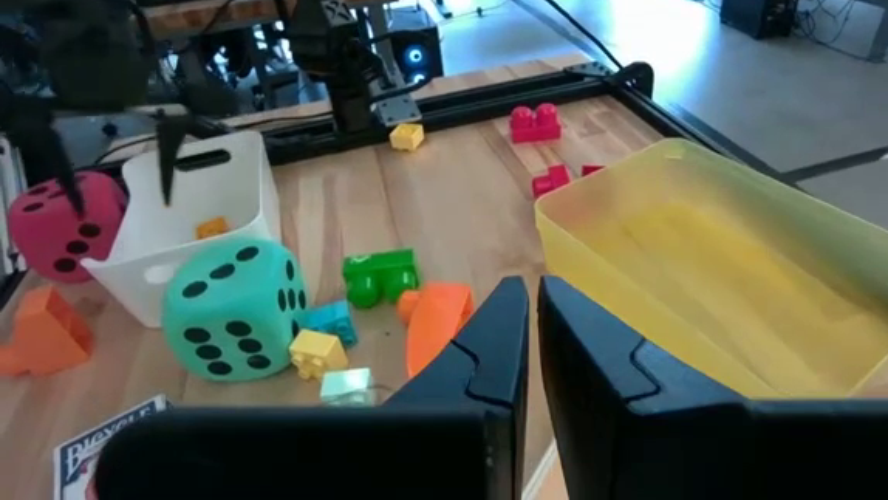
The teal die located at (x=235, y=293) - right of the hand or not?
No
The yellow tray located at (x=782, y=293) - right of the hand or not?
Yes
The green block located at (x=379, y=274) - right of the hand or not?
No
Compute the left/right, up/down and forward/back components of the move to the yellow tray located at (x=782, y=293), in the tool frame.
22.9 cm to the right, 14.8 cm down, 27.2 cm forward
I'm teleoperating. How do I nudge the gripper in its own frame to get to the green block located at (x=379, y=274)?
10.8 cm to the left, 14.1 cm down, 29.1 cm forward
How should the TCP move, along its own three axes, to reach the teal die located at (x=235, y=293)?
19.0 cm to the left, 11.6 cm down, 21.3 cm forward
